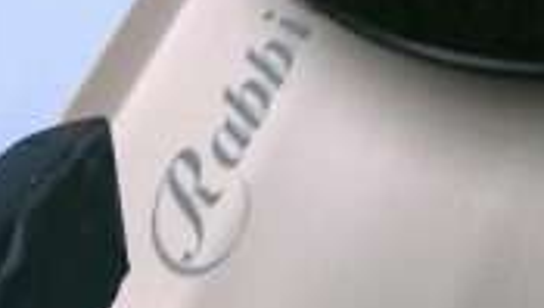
Out of the point at 69,29 and the point at 446,194, which one is the farther away?

The point at 69,29

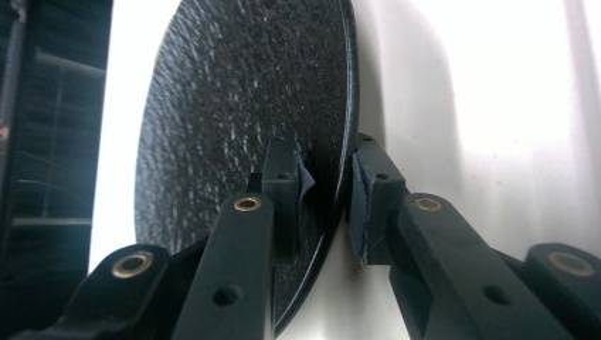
Out of the point at 562,111 and the point at 142,146, which one is the farther away?

The point at 142,146

